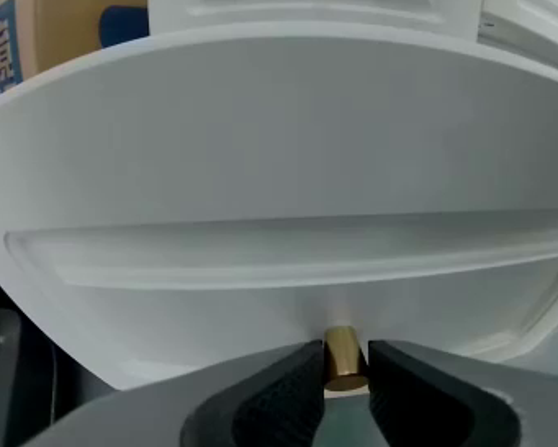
Please determine whether the small round brass knob at (344,356) is closer to the camera than the spot at pixel (277,90). Return a boolean. false
quick check: the spot at pixel (413,203) or the spot at pixel (472,328) closer to cam? Answer in a sentence. The spot at pixel (413,203) is closer.
distance camera the spot at pixel (378,82)
Answer in a sentence. I'd say 2.3 inches.
What depth would a depth sensor at the camera report for the spot at pixel (319,90)? Answer in a sentence. I'd estimate 2.4 inches.
Say the depth of the spot at pixel (262,254). Tell me briefly. Depth: 3.9 inches.
Tell me the distance from the viewpoint to the spot at pixel (167,184). Answer in a sentence. It's roughly 3.1 inches from the lens.
Please estimate how far the small round brass knob at (344,356) lies from the spot at pixel (472,328). Tell me briefly. Approximately 3.4 inches.
Roughly how far is the spot at pixel (262,254) from the spot at pixel (378,82) in the actual scene? Tell me briefly. Straight line: 2.9 inches.
